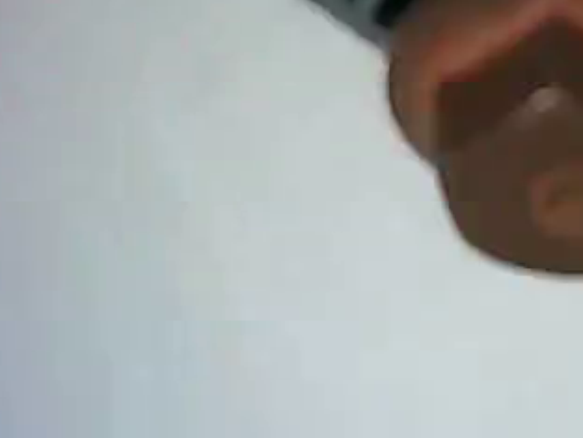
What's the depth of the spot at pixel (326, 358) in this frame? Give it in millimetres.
Close to 244mm.
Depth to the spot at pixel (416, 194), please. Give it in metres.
0.226m from the camera.
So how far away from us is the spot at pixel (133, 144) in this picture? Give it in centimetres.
It's about 23.5cm away.
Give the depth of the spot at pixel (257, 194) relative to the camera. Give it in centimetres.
23.3cm from the camera.
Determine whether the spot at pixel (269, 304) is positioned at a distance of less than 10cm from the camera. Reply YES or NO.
NO
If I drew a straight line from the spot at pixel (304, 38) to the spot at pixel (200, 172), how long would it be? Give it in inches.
My estimate is 1.8in.
